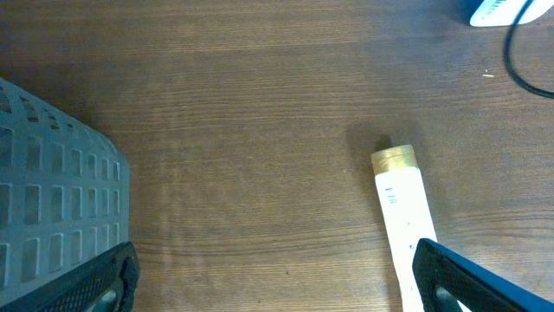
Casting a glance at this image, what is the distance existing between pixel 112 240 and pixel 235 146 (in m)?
0.172

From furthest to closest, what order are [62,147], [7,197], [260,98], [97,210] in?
[260,98] > [97,210] > [62,147] > [7,197]

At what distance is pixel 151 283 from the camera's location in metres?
0.341

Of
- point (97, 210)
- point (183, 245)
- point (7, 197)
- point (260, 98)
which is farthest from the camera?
point (260, 98)

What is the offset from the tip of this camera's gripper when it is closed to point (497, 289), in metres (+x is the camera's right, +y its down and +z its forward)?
(0.052, -0.003, -0.030)

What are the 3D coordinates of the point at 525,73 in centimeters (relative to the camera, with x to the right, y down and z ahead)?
(32.6, -11.0, 36.7)

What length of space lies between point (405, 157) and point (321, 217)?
0.120 m

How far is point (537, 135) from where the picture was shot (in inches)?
13.89

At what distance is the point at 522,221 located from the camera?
0.337 metres

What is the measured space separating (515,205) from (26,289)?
0.479 m

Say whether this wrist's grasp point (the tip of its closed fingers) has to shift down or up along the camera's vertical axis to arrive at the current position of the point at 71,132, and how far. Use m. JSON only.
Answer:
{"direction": "up", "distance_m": 0.055}

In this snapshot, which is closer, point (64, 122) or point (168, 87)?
point (64, 122)

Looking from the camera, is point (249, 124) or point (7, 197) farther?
point (249, 124)

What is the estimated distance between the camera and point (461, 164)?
0.351m

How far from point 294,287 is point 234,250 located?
3.35 inches

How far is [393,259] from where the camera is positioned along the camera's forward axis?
317 mm

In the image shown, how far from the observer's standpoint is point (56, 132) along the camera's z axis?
21.5cm

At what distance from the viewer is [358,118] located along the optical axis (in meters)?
0.365

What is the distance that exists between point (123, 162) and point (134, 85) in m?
0.112

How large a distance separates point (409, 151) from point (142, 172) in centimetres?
32.7

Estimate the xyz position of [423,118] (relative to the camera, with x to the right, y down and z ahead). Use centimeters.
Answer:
(18.8, -5.0, 36.2)

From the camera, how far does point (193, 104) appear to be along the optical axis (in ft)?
1.235

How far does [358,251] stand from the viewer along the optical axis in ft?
1.110

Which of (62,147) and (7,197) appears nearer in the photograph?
(7,197)

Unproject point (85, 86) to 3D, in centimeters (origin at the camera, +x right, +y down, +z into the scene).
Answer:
(-26.8, -9.8, 38.6)

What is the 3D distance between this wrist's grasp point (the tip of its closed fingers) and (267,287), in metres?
0.270

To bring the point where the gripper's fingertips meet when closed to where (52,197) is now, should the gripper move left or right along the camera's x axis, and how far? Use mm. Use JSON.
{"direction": "left", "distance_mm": 165}
